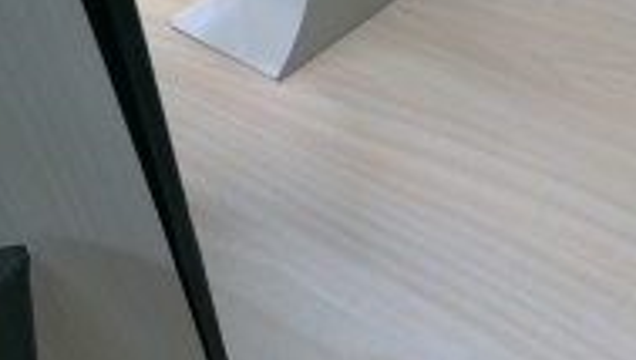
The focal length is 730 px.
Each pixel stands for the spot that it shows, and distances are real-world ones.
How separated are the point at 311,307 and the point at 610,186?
4.77 inches

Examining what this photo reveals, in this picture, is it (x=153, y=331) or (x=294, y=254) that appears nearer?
(x=153, y=331)

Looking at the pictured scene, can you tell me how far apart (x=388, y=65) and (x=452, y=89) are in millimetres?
33

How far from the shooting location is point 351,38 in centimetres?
35.6

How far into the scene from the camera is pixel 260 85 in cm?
33.4

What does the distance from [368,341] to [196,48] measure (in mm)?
187

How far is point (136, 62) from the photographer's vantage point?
0.271 feet

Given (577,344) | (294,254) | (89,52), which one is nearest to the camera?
(89,52)

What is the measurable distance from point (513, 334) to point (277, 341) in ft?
0.247

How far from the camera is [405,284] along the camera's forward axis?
25.1 centimetres

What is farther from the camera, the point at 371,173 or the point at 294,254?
the point at 371,173

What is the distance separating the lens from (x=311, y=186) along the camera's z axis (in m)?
0.287

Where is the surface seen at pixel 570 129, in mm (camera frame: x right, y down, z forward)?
(100, -20, 300)

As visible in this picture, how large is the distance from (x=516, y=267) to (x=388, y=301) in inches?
1.80

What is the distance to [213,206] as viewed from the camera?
28.2cm

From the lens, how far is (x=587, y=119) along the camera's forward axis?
0.994ft

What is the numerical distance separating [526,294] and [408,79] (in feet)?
0.402

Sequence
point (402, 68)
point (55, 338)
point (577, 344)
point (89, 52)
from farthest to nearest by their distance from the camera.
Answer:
point (402, 68) > point (577, 344) > point (55, 338) > point (89, 52)

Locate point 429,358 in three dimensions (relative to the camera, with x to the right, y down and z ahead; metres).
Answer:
(0.035, 0.056, 0.229)

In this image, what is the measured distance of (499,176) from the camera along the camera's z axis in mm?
284

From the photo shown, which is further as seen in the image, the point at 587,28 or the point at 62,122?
the point at 587,28

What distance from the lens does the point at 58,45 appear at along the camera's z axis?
3.09 inches

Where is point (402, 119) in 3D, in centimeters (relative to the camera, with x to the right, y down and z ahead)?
(3.5, -2.5, 31.1)
